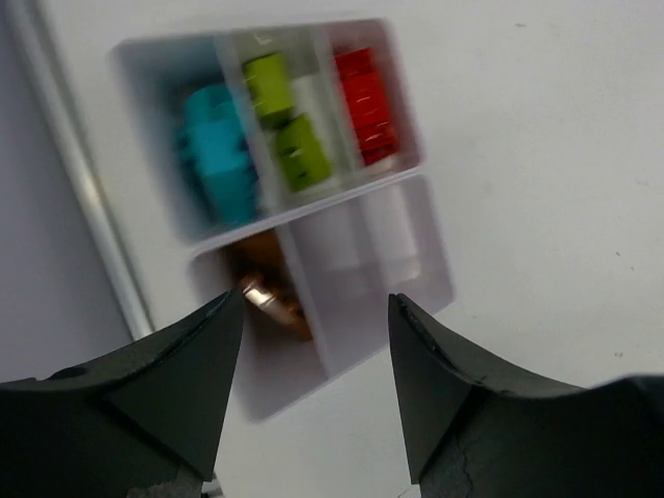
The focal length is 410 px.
Q: Compare the depth of the blue brick located at <218, 157> and the red brick located at <369, 100>. Which is farther? Reply in plain English.
A: Between the blue brick located at <218, 157> and the red brick located at <369, 100>, the object deeper in the scene is the red brick.
Q: Camera distance of the six-cell box located at <388, 239>? Reply in plain English.
A: The estimated depth of the six-cell box located at <388, 239> from the camera is 0.334 meters.
Q: So is the orange brick located at <272, 296> further from the camera than 0.5 meters, would you say?
A: No
Q: i need the depth for the spot at pixel <333, 333>
Reply in plain English.
A: The distance between the camera and the spot at pixel <333, 333> comes out to 0.282 meters.
Q: For this image, determine the depth of the spot at pixel <255, 148>. Reply in plain English.
A: Seen from the camera, the spot at pixel <255, 148> lies at a depth of 0.207 meters.
